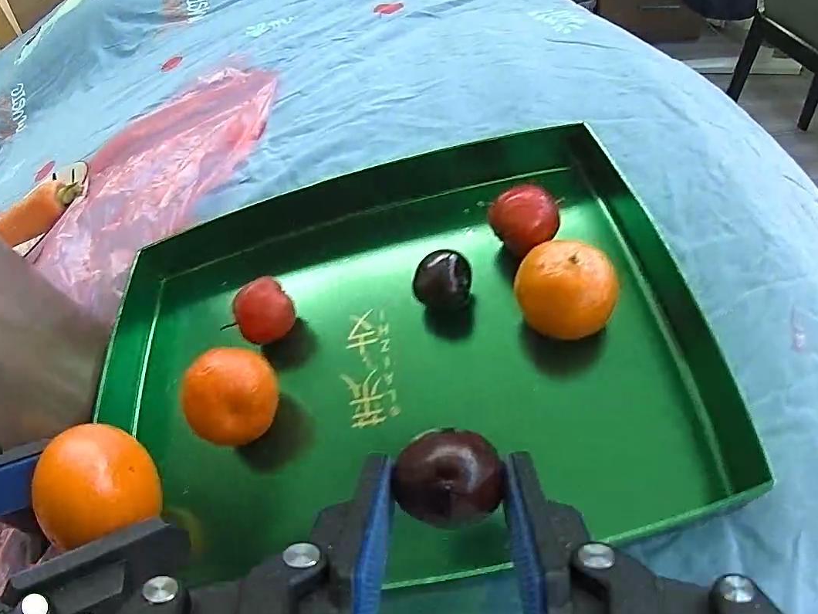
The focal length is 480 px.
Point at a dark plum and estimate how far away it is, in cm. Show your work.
Location: (450, 477)
Opposite edges: (394, 483), (504, 473)
Apparent size = √((504 − 394)² + (483 − 473)²) = 110 px
Actual size ≈ 2.6 cm
Distance = focal length × actual size / apparent size = 480 × 2.6 / 110 = 11.3 cm
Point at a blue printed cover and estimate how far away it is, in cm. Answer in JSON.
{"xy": [322, 10], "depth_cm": 55.2}
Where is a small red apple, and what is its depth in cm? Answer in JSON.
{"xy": [262, 309], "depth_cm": 21.9}
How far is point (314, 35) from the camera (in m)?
0.488
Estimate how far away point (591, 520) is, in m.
0.168
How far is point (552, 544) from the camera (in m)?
0.083
